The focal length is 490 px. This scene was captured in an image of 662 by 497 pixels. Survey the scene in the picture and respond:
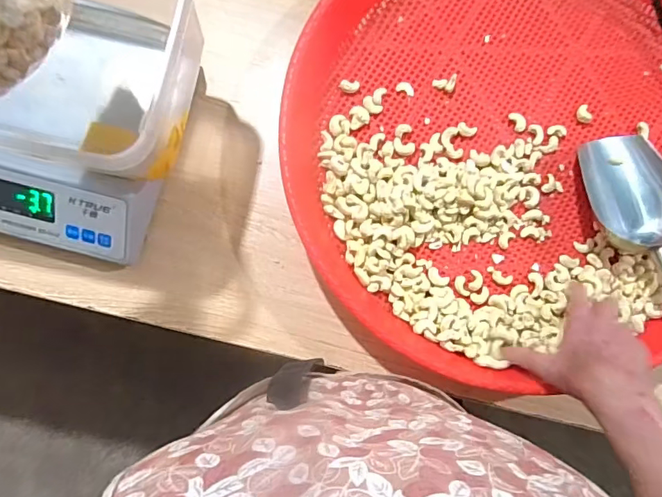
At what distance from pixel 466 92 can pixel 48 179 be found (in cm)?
43.9

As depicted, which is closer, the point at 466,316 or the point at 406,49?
the point at 466,316

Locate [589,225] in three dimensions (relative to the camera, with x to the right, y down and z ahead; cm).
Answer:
(29.0, -2.6, 52.6)

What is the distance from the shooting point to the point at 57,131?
1.740ft

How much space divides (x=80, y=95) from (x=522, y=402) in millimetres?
550

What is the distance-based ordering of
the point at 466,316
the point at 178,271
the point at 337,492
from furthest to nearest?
the point at 178,271 > the point at 466,316 > the point at 337,492

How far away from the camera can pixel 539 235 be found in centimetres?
52.8

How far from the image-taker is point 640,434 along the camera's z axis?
33.9 centimetres

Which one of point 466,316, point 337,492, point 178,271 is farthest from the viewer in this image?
point 178,271

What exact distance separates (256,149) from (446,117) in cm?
21.4

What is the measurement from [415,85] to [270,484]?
478 millimetres

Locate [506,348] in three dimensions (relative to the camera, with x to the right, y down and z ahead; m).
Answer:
(0.176, 0.100, 0.468)

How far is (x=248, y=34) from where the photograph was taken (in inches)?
22.83

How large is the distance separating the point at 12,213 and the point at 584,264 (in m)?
0.59

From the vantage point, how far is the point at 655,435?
336mm

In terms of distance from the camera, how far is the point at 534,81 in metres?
0.56

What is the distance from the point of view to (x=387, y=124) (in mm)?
558

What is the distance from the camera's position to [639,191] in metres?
0.50

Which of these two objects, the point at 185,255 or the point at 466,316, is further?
the point at 185,255

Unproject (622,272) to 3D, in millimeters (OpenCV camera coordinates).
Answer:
(319, 26, 507)

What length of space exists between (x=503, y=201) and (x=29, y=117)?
475mm

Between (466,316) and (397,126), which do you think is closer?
(466,316)

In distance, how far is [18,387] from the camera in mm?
1337
